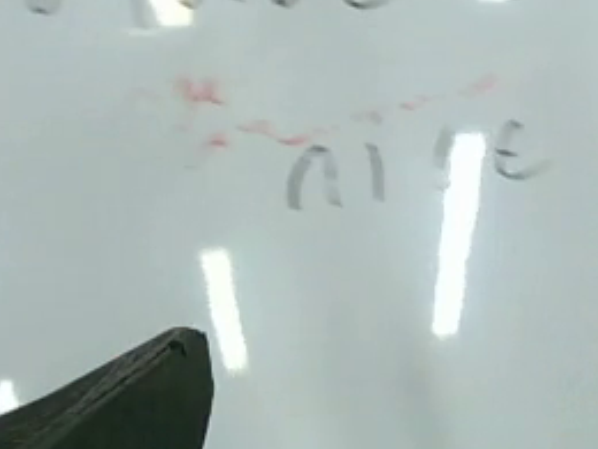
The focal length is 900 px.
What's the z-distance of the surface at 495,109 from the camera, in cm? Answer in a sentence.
The depth is 31.7 centimetres.
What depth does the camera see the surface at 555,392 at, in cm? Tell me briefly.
33.9 centimetres.
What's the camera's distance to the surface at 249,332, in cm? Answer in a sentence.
I'd say 31.5 centimetres.
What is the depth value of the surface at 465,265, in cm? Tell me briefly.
32.5 centimetres.
